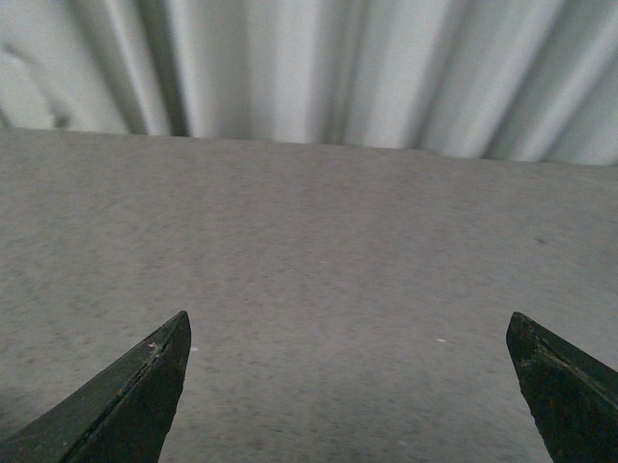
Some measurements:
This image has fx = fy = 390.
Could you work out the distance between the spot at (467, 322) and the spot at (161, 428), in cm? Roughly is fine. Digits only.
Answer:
34
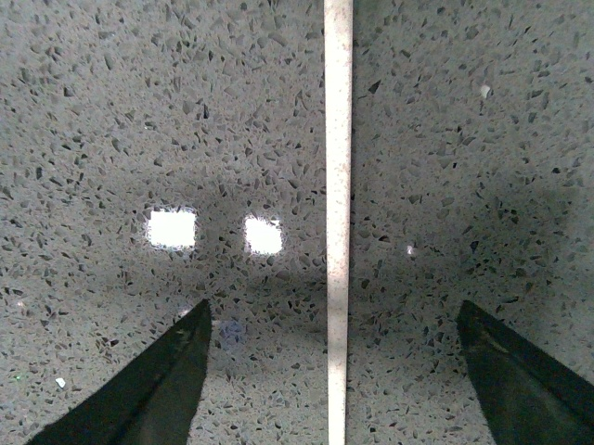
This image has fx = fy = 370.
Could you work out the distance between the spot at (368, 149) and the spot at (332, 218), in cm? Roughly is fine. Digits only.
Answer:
2
